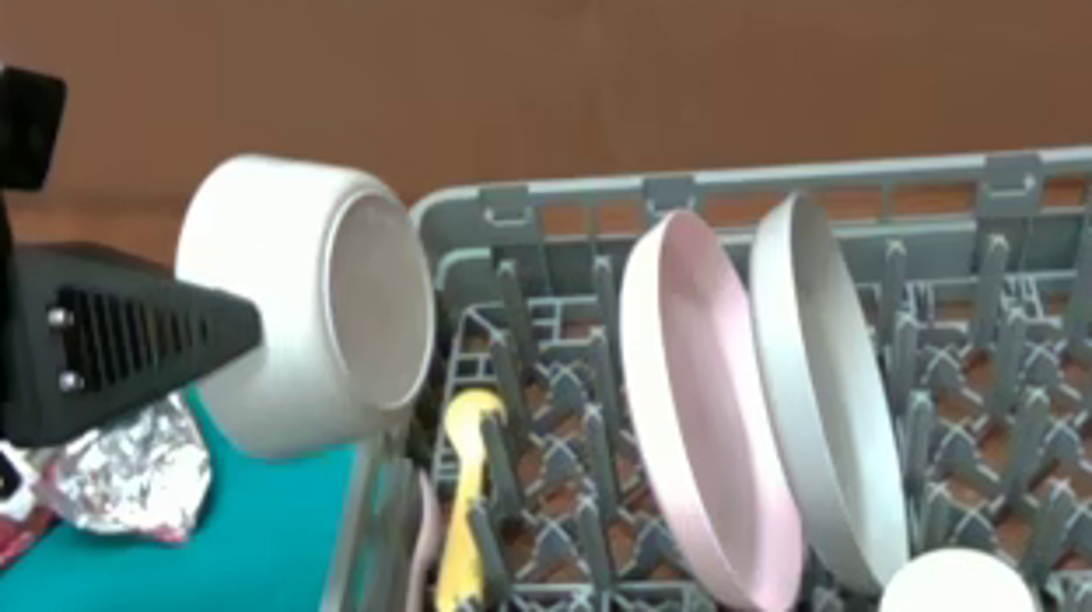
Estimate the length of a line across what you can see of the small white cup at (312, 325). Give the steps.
Real size ≈ 10.3 cm
Opposite edges: (281, 163), (335, 441)
Size in pixels = √((335 - 281)² + (441 - 163)²) = 283 px
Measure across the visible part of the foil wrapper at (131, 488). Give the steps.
Real size ≈ 8.5 cm
Opposite edges: (63, 519), (206, 455)
Size in pixels = √((206 - 63)² + (519 - 455)²) = 157 px
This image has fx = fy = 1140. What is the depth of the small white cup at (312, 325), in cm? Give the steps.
Distance = focal length × real size / size in pixels = 1140 × 10.3 / 283 = 41.5 cm
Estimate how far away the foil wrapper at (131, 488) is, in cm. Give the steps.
Distance = focal length × real size / size in pixels = 1140 × 8.5 / 157 = 61.7 cm
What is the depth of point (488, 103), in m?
0.751
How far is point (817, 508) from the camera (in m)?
0.438
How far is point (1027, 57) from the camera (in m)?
0.679
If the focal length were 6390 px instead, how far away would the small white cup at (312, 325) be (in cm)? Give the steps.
Distance = focal length × real size / size in pixels = 6390 × 10.3 / 283 = 232.6 cm
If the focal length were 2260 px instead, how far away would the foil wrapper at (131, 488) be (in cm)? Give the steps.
Distance = focal length × real size / size in pixels = 2260 × 8.5 / 157 = 122.4 cm
